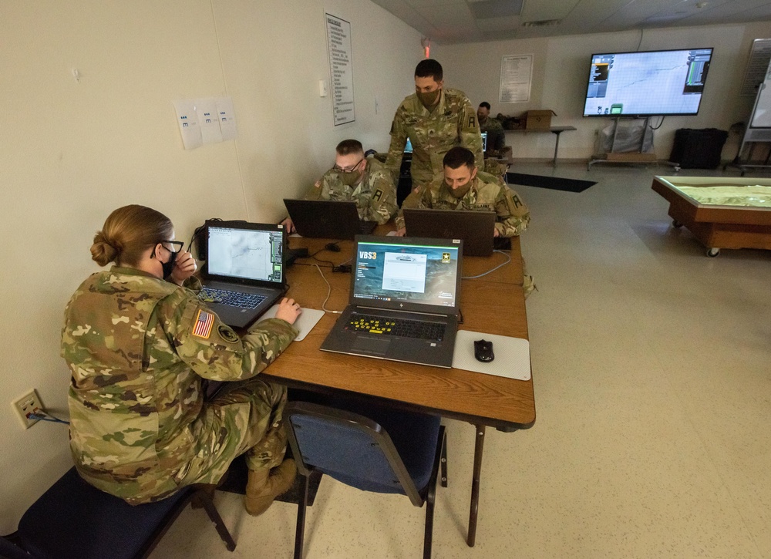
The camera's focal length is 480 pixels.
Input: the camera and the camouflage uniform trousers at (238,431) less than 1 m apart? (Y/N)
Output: N
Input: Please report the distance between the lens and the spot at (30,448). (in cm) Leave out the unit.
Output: 162.2
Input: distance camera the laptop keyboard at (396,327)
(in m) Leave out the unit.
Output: 1.675
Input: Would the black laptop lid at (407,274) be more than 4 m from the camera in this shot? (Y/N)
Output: N
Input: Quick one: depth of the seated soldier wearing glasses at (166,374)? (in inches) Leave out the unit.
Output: 57.0
